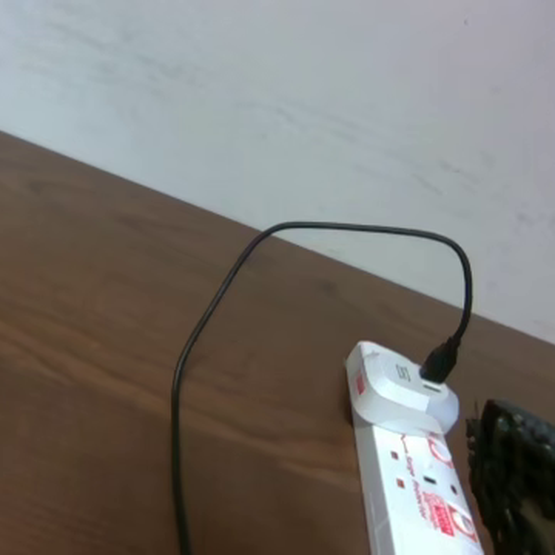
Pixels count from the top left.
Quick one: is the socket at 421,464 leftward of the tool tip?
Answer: nope
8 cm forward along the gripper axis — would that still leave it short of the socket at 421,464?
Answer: yep
